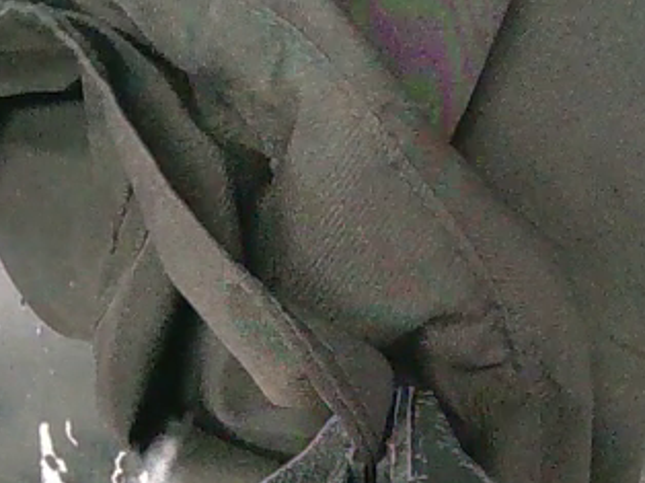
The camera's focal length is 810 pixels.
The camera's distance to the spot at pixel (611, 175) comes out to 18 centimeters.
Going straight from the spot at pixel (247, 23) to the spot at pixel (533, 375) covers 10 centimeters.
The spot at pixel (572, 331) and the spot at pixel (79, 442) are 19 centimeters apart.
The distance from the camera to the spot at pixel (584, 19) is 18 centimeters.
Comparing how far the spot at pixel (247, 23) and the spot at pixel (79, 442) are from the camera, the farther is the spot at pixel (79, 442).
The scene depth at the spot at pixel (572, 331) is 18 centimeters.
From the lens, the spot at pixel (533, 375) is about 17 centimeters away.
